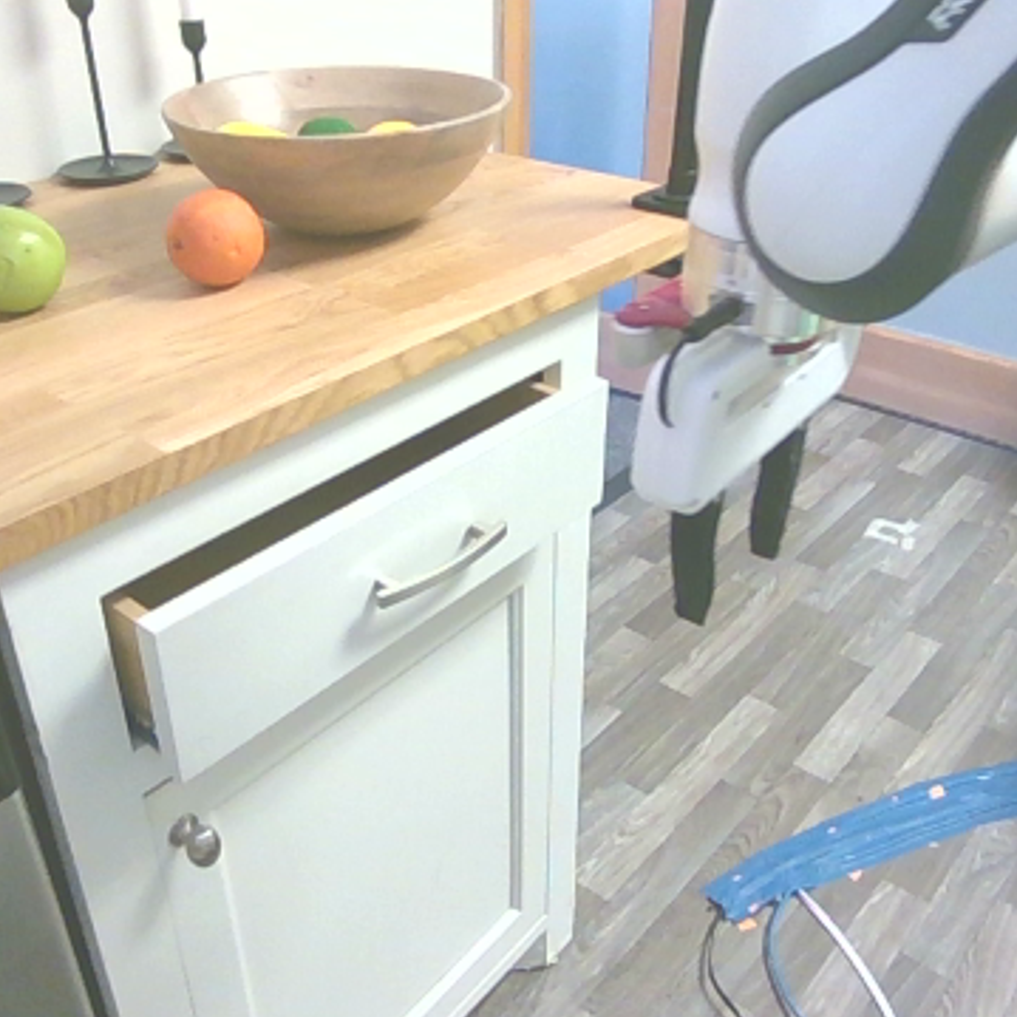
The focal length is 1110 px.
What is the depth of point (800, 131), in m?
0.409
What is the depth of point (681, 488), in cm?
54.2
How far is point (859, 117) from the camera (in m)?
0.393
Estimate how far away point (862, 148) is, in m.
0.394
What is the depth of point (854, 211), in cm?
40.0
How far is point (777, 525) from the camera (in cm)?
67.7
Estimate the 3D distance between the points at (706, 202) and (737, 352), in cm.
7.6
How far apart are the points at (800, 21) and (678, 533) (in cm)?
26.7
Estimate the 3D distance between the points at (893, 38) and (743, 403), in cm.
21.8
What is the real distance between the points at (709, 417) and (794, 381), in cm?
10.0
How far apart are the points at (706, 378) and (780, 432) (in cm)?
10.8
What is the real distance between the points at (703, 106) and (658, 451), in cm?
16.7
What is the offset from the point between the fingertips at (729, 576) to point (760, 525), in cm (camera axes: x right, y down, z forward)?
2.3, -3.0, 1.6
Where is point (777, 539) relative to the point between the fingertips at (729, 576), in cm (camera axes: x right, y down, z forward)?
3.3, -2.1, 1.4
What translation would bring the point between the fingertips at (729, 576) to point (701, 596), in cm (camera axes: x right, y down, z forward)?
-2.5, 0.7, -4.0
